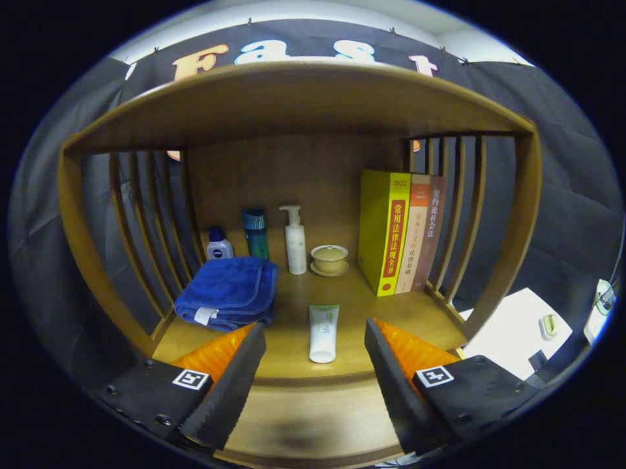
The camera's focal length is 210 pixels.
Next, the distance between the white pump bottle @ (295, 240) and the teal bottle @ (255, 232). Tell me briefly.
approx 3.3 inches
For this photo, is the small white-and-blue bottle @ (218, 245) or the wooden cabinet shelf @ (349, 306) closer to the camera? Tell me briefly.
I'd say the wooden cabinet shelf.
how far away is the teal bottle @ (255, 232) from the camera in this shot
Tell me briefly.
Looks like 17.1 inches.
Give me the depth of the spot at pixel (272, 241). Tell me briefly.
It's 19.4 inches away.
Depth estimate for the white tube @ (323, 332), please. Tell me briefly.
I'd estimate 11.3 inches.
